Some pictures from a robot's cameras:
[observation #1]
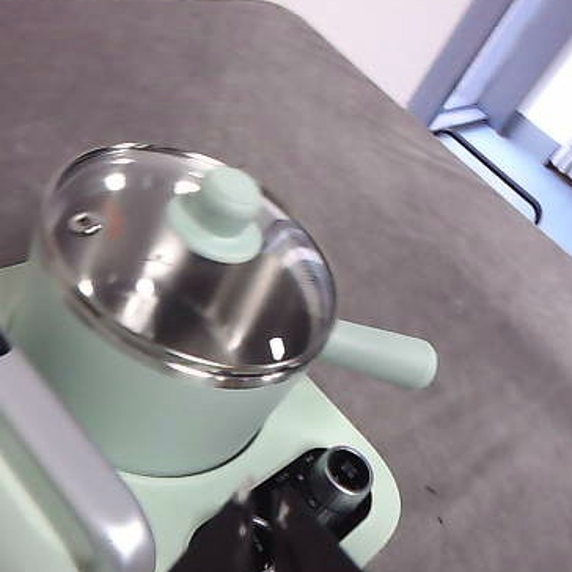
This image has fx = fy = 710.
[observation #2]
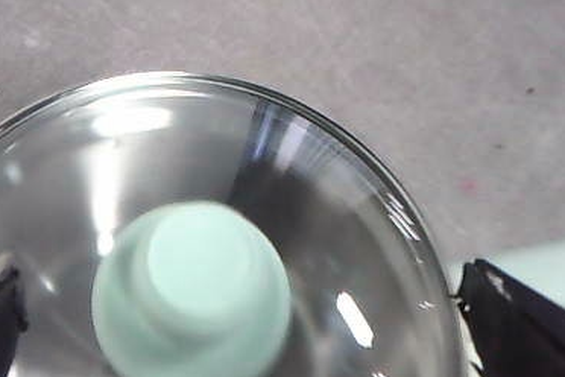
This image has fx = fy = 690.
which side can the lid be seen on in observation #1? Left.
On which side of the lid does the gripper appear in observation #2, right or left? Right.
